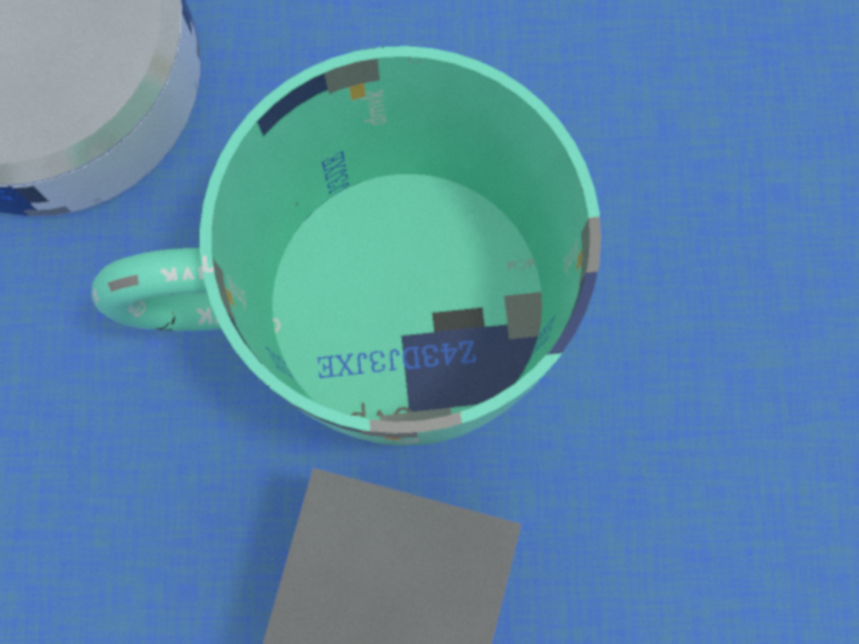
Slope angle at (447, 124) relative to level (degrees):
86°
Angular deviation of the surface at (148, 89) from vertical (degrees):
45°
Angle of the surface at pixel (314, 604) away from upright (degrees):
90°
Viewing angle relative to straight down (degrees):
12°
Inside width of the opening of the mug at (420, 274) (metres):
0.080 m
